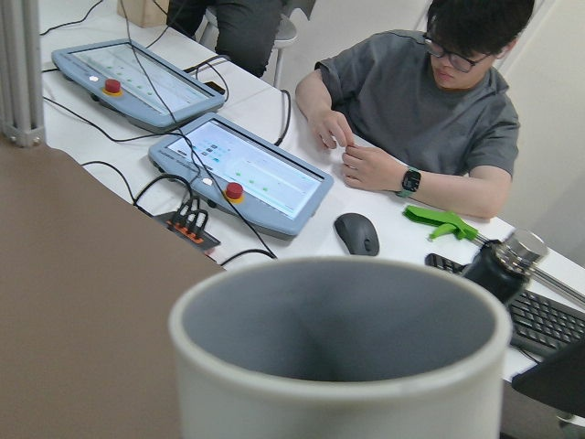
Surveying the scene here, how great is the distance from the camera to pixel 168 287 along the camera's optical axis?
0.448 metres

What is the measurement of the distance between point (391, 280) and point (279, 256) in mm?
543

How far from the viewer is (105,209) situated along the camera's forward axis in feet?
1.624

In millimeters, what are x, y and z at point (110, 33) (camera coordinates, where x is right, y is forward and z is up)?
(-456, 1049, 459)

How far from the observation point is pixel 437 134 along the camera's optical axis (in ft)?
3.500

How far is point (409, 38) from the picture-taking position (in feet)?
3.497

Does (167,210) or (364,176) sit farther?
(364,176)

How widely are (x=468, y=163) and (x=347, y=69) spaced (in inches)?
15.27

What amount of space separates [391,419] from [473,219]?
38.15 inches

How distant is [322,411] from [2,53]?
533 mm

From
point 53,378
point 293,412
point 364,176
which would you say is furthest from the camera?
point 364,176

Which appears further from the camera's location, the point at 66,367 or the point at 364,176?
the point at 364,176

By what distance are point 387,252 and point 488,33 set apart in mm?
490

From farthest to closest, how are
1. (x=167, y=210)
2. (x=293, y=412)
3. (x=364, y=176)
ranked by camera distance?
(x=364, y=176), (x=167, y=210), (x=293, y=412)

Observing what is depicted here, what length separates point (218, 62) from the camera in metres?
1.119

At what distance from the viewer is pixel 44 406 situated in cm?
33.1

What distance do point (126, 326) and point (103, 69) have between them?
0.652m

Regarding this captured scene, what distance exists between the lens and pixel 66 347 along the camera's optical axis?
36.9 cm

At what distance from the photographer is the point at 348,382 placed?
0.147 metres

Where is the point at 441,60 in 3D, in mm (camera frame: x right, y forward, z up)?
(327, 936, 349)

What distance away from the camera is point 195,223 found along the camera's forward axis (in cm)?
60.0

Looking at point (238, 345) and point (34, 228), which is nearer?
point (238, 345)

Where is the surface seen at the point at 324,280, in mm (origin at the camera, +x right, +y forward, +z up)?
(10, 145, -21)
